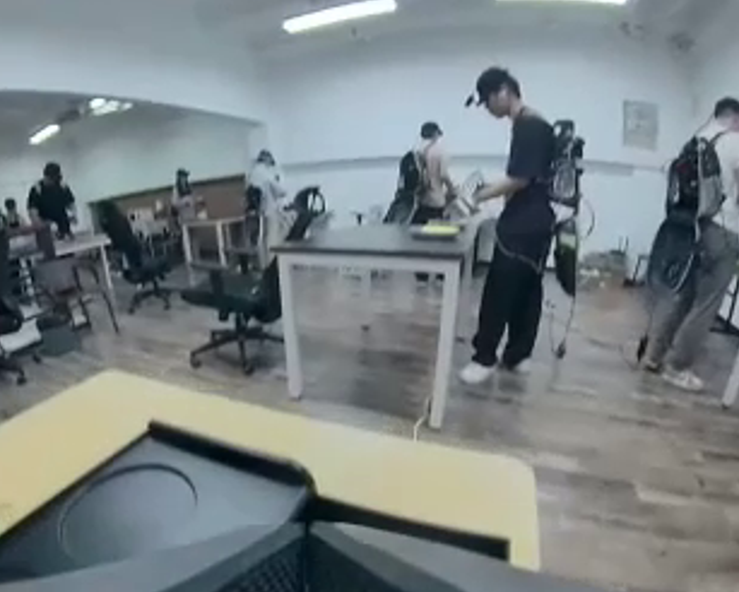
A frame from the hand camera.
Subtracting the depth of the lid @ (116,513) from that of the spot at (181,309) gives 3.04 meters.
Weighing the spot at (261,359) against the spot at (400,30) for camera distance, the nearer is the spot at (261,359).
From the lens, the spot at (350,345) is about 2.41 meters away.
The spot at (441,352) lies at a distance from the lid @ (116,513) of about 1.33 meters.
